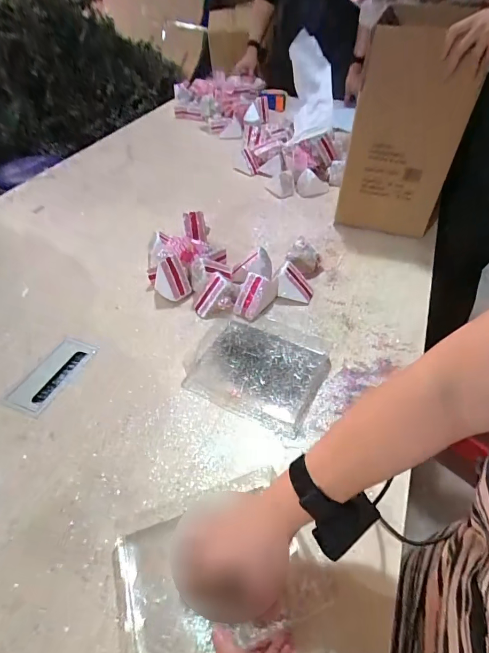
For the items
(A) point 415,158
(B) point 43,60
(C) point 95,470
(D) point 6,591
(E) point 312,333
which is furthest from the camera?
(B) point 43,60

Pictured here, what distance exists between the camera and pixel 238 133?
55.03 inches

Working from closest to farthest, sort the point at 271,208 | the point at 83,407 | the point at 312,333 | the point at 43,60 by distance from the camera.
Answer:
the point at 83,407
the point at 312,333
the point at 271,208
the point at 43,60

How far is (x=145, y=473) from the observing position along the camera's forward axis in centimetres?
54.6

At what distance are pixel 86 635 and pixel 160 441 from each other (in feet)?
0.766

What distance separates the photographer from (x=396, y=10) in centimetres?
83.3

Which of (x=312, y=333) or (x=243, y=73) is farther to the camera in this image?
(x=243, y=73)

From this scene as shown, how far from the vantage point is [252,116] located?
5.007 ft

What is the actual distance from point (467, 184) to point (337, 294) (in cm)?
48.6

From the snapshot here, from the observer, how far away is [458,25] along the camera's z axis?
0.665 metres

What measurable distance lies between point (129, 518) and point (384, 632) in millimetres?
322

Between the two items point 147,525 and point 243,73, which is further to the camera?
point 243,73

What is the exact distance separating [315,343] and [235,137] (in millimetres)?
1002

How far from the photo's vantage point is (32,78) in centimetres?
223.8

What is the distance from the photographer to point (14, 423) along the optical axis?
59.9 centimetres

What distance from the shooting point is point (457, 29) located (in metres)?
0.671

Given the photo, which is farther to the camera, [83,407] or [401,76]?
[401,76]

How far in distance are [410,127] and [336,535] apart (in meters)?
0.846

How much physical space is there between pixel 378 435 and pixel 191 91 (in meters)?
1.585

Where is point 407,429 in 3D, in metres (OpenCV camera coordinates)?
(0.146, 0.093, 0.348)

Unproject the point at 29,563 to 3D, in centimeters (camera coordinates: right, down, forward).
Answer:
(-25.7, 28.3, 46.2)

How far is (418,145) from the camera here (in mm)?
862

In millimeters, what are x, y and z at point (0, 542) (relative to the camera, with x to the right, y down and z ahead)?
(-302, 266, 478)
